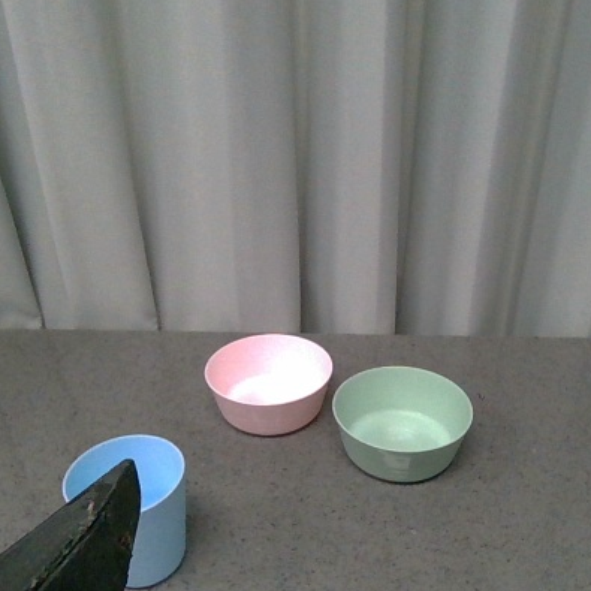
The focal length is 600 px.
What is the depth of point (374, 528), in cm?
45.5
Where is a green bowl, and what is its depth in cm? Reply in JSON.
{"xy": [404, 418], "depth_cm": 56.4}
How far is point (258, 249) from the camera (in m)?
0.657
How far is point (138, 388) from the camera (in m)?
0.619
